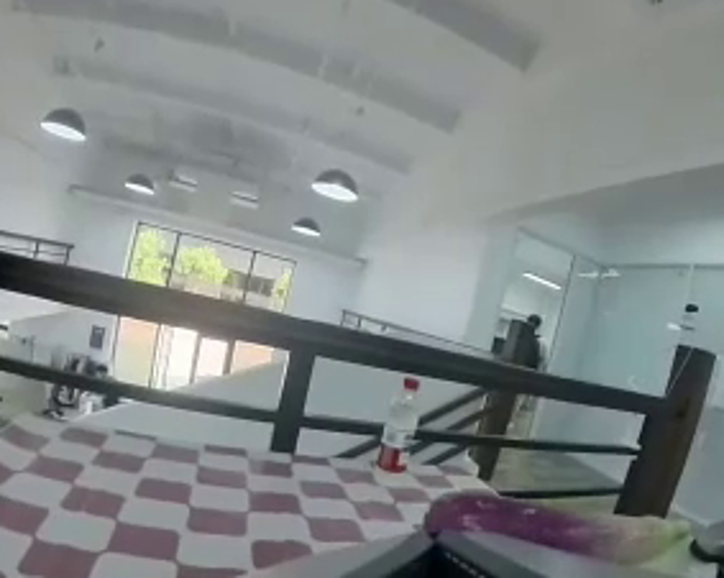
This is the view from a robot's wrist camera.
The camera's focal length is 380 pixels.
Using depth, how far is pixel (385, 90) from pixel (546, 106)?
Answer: It's about 214.0 centimeters.
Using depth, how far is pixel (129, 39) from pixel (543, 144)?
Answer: It's about 491.8 centimeters.
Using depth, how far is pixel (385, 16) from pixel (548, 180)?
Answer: It's about 229.1 centimeters.
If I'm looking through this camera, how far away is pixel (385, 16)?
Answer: Roughly 350.6 centimeters from the viewpoint.
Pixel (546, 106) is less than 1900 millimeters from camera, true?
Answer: no
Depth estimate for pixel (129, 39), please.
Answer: The depth is 426.5 centimeters.
